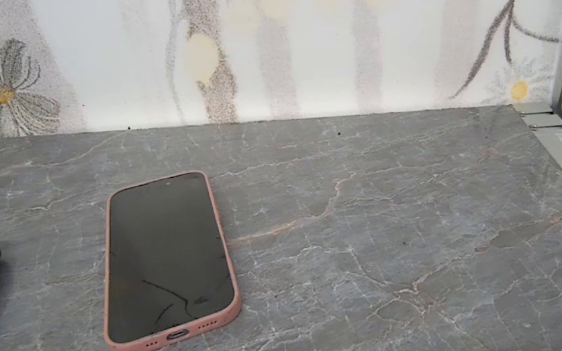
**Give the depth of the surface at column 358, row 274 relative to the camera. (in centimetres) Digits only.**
28.5

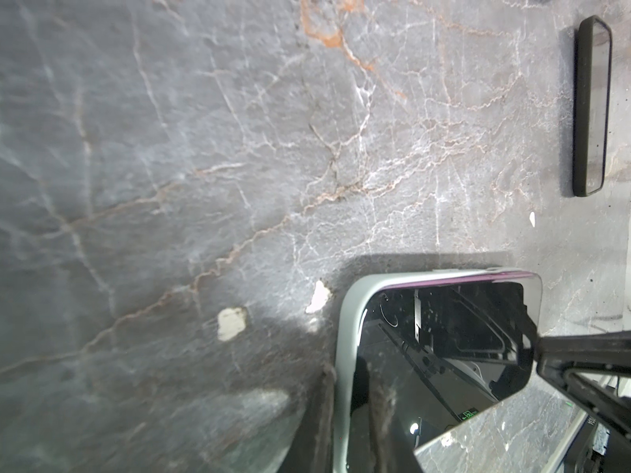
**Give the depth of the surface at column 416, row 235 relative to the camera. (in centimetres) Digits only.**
11.9

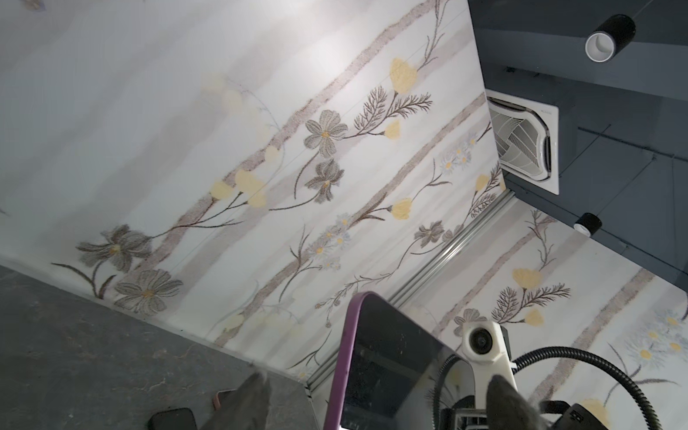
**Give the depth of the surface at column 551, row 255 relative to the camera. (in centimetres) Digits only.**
81.8

